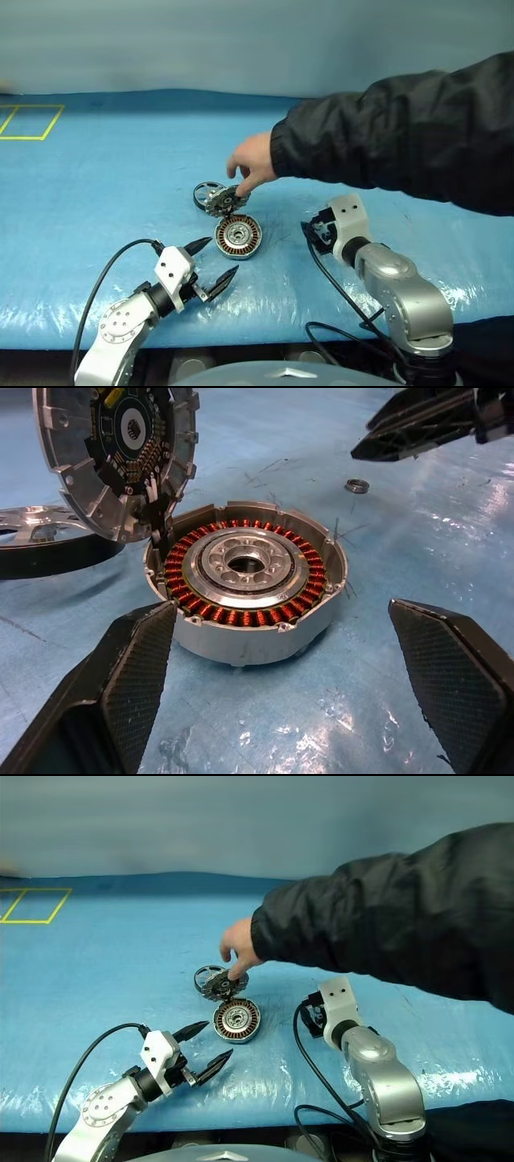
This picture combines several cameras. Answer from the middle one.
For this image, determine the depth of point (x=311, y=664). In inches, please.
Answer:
5.8 inches
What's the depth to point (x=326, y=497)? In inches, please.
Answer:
10.6 inches
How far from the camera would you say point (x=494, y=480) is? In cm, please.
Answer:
32.5 centimetres
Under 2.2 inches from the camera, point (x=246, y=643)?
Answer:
No
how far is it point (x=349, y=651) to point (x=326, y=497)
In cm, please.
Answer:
15.9 centimetres
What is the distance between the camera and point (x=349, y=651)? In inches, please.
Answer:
6.0 inches
